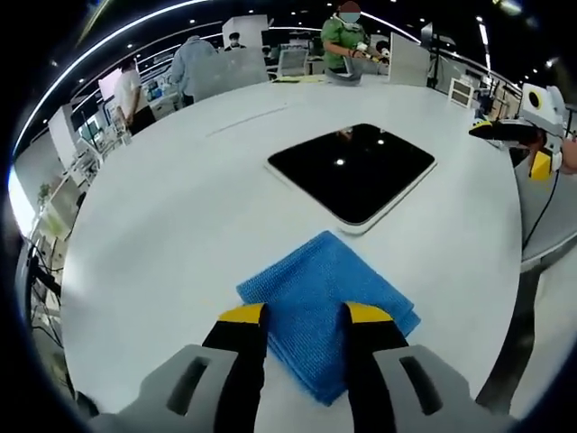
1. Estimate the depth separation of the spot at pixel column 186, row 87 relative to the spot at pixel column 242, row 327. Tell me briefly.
68.9 cm farther.
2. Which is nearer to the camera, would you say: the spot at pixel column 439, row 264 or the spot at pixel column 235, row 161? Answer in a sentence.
The spot at pixel column 439, row 264 is closer to the camera.
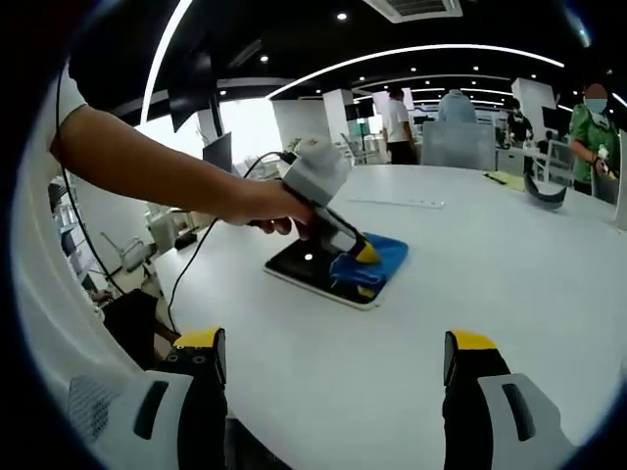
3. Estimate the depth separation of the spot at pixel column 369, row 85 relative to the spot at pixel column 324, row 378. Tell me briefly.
468.1 cm farther.
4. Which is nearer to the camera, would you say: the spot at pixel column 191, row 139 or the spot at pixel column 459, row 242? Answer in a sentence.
The spot at pixel column 459, row 242 is closer to the camera.
